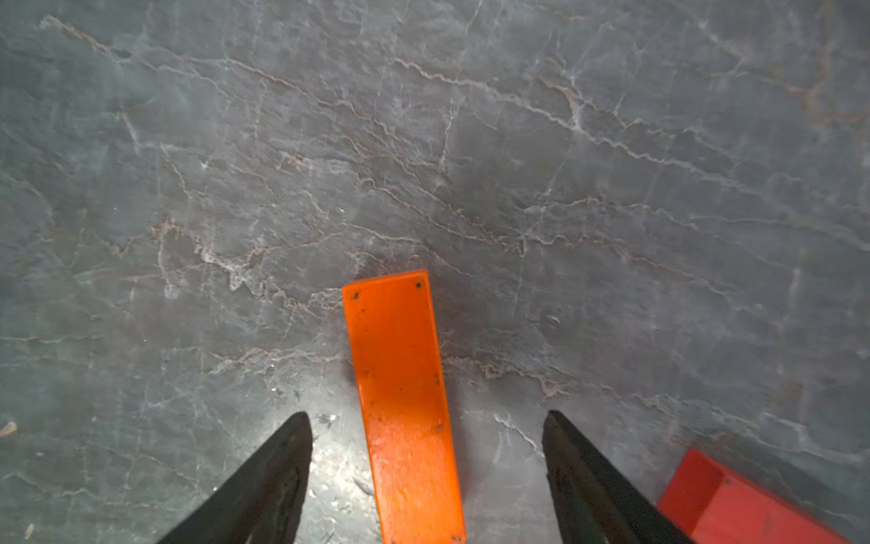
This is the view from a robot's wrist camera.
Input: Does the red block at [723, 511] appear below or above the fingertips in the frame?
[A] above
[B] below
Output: B
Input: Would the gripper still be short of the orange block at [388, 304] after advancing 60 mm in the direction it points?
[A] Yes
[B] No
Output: B
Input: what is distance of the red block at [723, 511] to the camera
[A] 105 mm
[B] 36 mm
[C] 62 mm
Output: A
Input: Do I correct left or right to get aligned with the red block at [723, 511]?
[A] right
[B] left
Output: A
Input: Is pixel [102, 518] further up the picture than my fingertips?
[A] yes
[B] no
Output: B
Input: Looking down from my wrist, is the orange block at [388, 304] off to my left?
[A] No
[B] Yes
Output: B
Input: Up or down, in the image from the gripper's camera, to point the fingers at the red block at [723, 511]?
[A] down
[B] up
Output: A
